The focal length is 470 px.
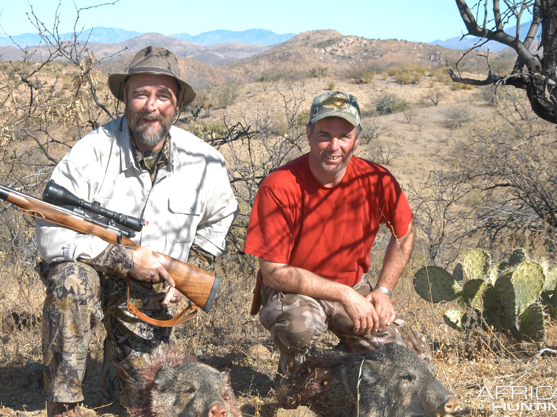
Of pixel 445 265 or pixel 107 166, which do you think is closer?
pixel 107 166

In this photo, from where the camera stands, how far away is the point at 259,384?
3636mm

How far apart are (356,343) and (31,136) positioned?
12.5ft

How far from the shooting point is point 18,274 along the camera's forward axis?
5.58 m

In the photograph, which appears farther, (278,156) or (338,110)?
(278,156)

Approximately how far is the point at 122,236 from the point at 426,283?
2.53 meters

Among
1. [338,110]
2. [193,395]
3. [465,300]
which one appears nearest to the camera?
[193,395]

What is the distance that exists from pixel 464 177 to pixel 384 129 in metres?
11.7

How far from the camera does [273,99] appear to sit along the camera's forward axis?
22008mm

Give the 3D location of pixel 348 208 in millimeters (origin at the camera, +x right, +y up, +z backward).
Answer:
(503, 1, -3343)

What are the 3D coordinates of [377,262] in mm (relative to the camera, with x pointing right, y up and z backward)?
(1328, -728, -6262)

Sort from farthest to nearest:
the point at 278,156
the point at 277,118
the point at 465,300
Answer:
the point at 277,118
the point at 278,156
the point at 465,300

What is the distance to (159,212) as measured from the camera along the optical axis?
135 inches

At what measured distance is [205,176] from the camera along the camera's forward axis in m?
3.57

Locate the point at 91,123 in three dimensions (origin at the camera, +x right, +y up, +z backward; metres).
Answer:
(-1.97, 0.90, -5.00)

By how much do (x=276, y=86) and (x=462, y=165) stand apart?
447 cm

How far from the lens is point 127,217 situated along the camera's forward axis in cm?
311

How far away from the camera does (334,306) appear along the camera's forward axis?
321cm

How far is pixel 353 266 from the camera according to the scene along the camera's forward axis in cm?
337

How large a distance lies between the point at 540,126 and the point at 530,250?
845 centimetres

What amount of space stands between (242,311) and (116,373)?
1.40 metres

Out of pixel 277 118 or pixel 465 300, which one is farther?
pixel 277 118

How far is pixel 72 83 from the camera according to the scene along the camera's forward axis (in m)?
4.79
